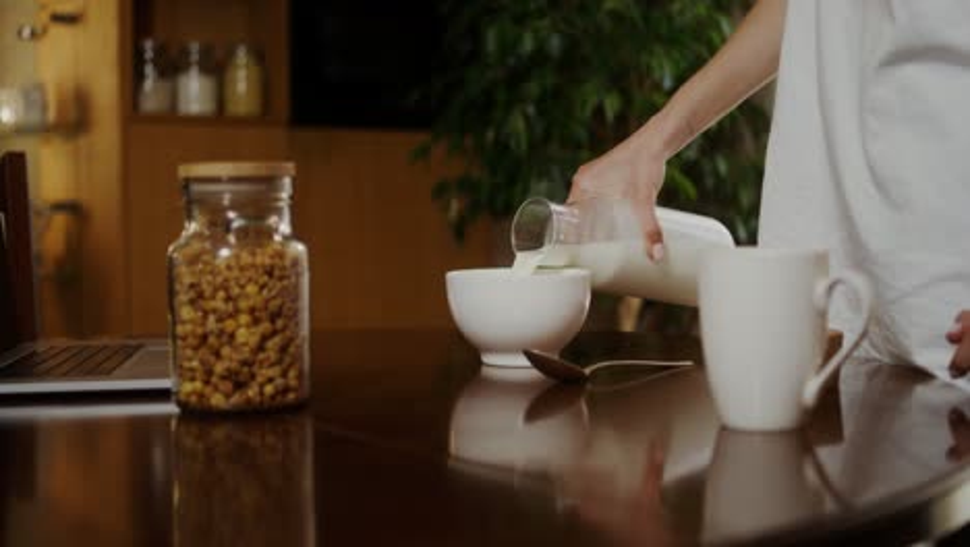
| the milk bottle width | 0.09 metres |
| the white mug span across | 0.11 metres |
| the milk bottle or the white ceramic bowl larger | The milk bottle |
